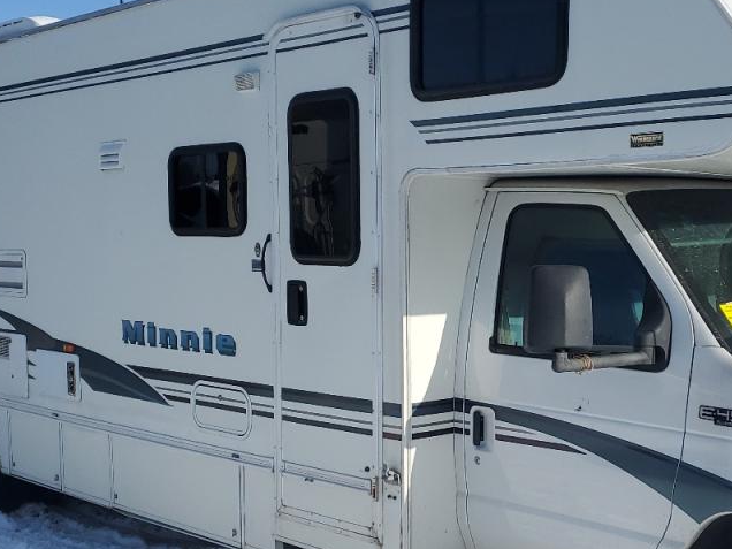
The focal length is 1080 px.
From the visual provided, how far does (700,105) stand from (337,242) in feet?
6.46

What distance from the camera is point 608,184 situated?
170 inches

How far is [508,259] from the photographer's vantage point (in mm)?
4709

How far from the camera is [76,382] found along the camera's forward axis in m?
6.86

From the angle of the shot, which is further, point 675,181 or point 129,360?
point 129,360

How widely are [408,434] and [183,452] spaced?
1.77 m

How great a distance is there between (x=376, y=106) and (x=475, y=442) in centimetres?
156

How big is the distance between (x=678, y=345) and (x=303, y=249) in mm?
2011

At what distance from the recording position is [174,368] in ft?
19.9

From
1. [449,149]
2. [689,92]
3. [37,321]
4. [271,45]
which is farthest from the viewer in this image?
[37,321]

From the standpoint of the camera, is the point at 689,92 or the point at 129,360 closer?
the point at 689,92

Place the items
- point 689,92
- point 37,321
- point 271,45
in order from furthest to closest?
1. point 37,321
2. point 271,45
3. point 689,92

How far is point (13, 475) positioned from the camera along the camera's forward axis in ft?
24.7

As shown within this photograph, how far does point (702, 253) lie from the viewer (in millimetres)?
4169

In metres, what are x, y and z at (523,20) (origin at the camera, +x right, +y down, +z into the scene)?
(0.63, -1.00, 4.33)

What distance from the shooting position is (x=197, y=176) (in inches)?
234

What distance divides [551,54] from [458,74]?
501 mm

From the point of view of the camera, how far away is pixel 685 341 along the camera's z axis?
3965mm

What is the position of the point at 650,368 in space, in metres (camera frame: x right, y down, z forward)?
(1.09, 0.36, 4.06)

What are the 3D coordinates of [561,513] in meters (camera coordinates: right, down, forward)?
(0.81, 1.00, 4.40)

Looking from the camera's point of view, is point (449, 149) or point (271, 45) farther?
point (271, 45)

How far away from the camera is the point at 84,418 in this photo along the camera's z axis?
6.81m

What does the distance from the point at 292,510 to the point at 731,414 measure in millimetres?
2400
